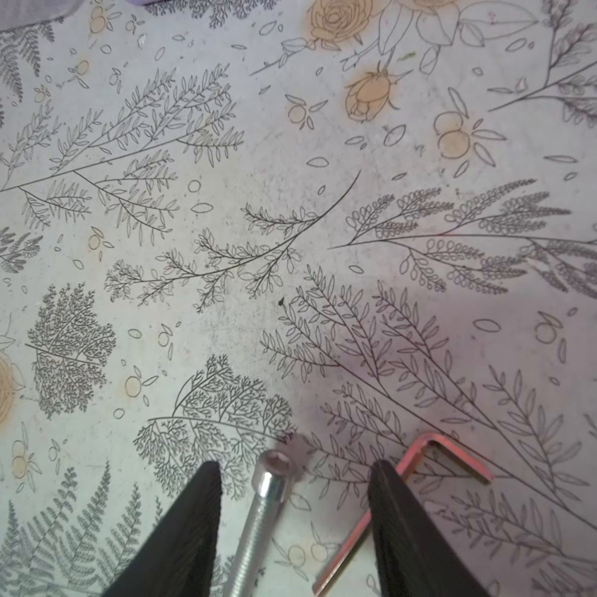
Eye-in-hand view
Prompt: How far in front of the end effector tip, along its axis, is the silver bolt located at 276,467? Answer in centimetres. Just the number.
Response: 1.8

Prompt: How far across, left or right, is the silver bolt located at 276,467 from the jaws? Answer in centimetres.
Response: 0.6 to the left

